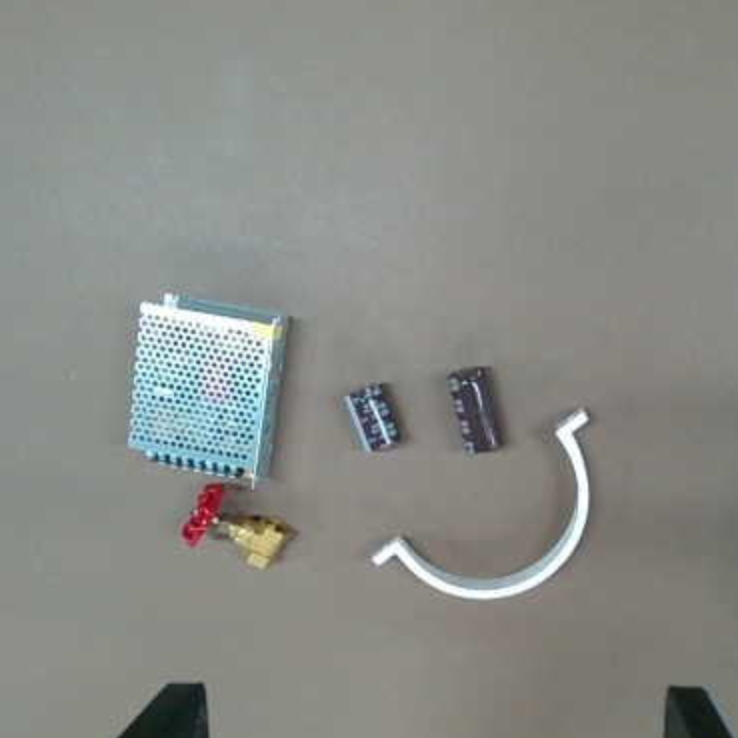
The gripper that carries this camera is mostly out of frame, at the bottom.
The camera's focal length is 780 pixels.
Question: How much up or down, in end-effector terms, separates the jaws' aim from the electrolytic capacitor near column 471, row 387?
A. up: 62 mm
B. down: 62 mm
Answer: A. up: 62 mm

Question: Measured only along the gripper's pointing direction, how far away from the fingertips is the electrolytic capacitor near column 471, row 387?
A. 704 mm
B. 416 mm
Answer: B. 416 mm

